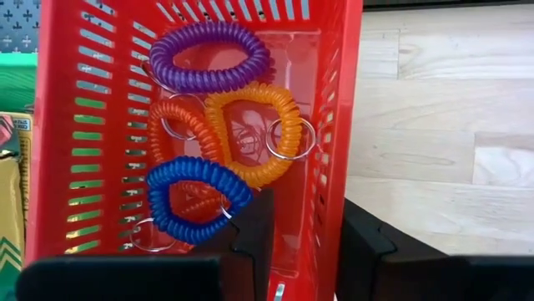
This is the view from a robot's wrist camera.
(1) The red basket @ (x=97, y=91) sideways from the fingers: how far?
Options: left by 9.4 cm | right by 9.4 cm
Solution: left by 9.4 cm
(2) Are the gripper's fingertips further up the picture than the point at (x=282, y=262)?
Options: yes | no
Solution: yes
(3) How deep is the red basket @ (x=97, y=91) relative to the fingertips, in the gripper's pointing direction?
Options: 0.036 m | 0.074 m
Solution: 0.036 m
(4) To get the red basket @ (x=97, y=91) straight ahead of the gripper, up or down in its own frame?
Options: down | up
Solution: up
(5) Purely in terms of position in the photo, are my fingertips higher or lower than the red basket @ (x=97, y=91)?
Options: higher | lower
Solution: lower
